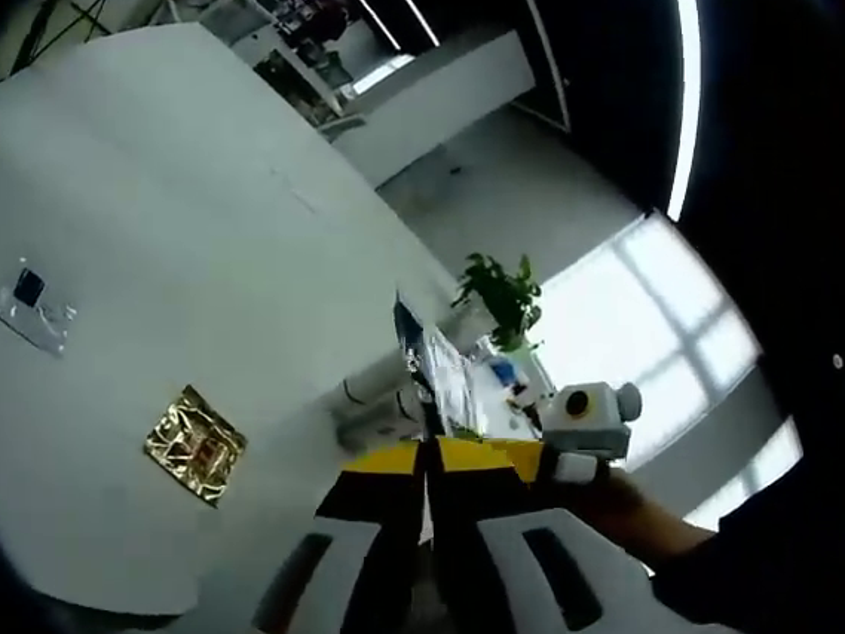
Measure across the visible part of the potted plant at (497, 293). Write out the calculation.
Physical size ~ 32.4 cm
Edge pixels: (496, 346), (499, 263)
Apparent size = sqrt((499 - 496)**2 + (346 - 263)**2) = 83 px
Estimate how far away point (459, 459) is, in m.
0.09
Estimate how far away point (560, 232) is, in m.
2.74
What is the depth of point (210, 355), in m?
0.21
